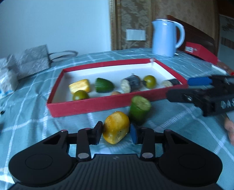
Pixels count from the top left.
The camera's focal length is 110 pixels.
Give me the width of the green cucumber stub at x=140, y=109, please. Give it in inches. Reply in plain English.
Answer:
The estimated width of the green cucumber stub at x=140, y=109 is 1.1 in.
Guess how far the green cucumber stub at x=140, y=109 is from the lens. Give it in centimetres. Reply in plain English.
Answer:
In this image, the depth of the green cucumber stub at x=140, y=109 is roughly 15.3 cm.
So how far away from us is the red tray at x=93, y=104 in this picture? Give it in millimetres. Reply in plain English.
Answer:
In camera coordinates, the red tray at x=93, y=104 has a depth of 184 mm.
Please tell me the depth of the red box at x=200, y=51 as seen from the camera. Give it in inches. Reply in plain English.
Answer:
In camera coordinates, the red box at x=200, y=51 has a depth of 22.2 in.
